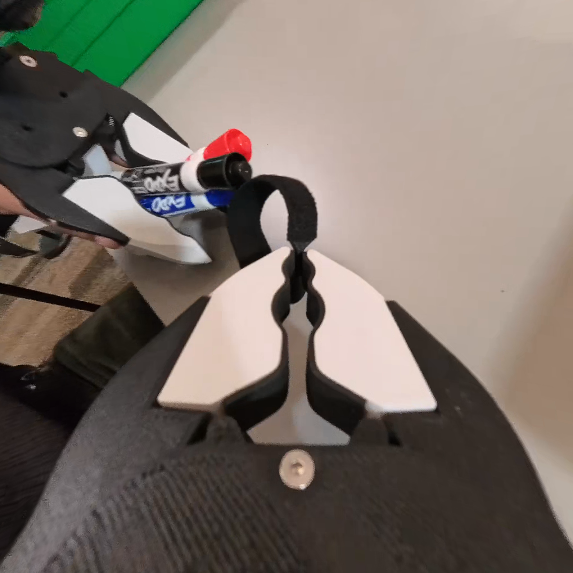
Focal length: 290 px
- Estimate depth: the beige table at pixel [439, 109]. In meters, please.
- Roughly 0.190 meters.
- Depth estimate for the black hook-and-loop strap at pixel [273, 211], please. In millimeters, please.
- Roughly 222 millimeters.
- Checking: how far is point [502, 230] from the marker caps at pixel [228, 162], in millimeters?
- Roughly 150 millimeters.
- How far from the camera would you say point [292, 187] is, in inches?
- Roughly 5.1 inches.
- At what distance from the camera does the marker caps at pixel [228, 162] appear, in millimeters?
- Roughly 132 millimeters.
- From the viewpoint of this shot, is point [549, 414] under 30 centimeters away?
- Yes.
